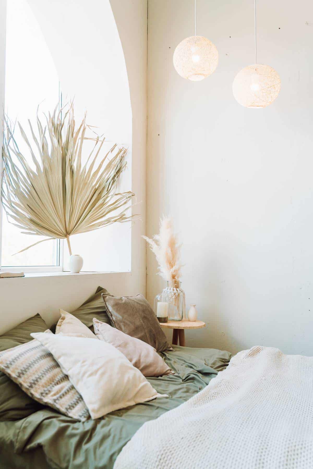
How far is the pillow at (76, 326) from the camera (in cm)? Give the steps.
Edge pixels: (55, 330), (96, 338)
True size ≈ 21.1 cm
Size in the image = √((96 - 55)² + (338 - 330)²) = 42 px
Focal length ≈ 370 px
Distance = focal length × true size / size in the image = 370 × 21.1 / 42 = 185.9 cm
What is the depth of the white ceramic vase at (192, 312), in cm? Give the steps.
Edge pixels: (192, 304), (192, 321)
True size ≈ 13.4 cm
Size in the image = 321 - 304 = 17 px
Distance = focal length × true size / size in the image = 370 × 13.4 / 17 = 291.6 cm
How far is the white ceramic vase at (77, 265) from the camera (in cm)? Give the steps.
Edge pixels: (76, 254), (76, 273)
True size ≈ 12.8 cm
Size in the image = 273 - 254 = 19 px
Distance = focal length × true size / size in the image = 370 × 12.8 / 19 = 249.3 cm
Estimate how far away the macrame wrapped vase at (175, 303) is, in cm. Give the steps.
Edge pixels: (173, 282), (173, 321)
True size ≈ 30.4 cm
Size in the image = 321 - 282 = 39 px
Distance = focal length × true size / size in the image = 370 × 30.4 / 39 = 288.4 cm
